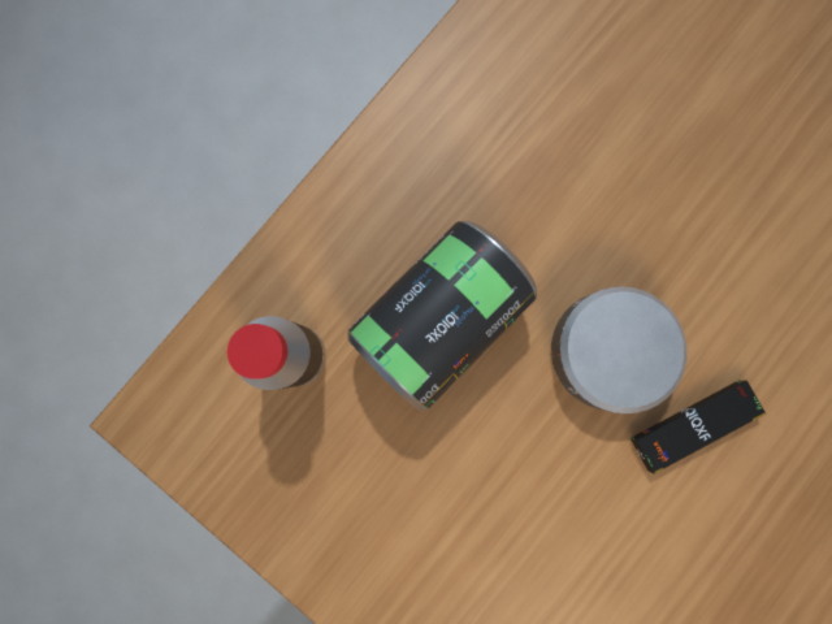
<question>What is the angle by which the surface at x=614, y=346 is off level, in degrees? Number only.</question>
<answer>0</answer>
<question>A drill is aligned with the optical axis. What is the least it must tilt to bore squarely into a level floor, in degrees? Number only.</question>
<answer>6</answer>
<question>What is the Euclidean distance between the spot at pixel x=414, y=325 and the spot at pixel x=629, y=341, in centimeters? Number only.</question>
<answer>14.8</answer>
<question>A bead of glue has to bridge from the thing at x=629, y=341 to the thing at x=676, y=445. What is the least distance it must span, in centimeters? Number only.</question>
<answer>1.9</answer>
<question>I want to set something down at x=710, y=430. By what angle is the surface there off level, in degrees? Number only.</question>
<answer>0</answer>
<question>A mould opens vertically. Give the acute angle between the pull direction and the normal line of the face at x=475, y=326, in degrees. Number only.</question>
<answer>34</answer>
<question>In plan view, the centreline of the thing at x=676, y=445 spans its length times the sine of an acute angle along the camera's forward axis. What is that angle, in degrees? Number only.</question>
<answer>27</answer>
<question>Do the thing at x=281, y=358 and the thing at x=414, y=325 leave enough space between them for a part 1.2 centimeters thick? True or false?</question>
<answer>true</answer>
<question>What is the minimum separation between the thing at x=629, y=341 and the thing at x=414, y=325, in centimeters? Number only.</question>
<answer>2.6</answer>
